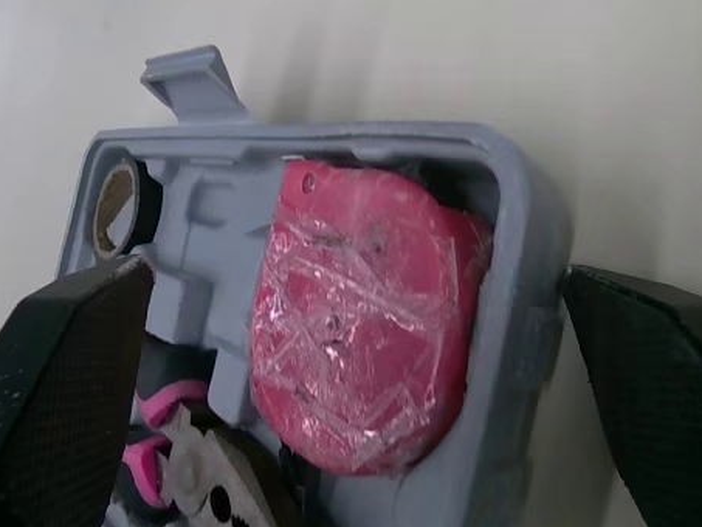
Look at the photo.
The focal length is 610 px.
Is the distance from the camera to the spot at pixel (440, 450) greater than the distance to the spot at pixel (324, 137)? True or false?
False

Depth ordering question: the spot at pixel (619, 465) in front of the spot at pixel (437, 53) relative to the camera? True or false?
True

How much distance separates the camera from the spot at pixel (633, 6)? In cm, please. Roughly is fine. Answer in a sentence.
The spot at pixel (633, 6) sits about 10 centimeters away.

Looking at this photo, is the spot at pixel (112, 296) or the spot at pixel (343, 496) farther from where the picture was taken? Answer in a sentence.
That's the spot at pixel (343, 496).

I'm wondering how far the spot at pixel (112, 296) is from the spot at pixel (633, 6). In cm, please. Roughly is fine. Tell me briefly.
Just about 10 centimeters.

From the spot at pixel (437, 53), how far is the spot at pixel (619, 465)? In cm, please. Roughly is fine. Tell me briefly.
About 9 centimeters, straight-line.

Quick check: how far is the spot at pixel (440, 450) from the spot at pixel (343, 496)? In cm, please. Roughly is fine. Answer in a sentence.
That's roughly 4 centimeters.

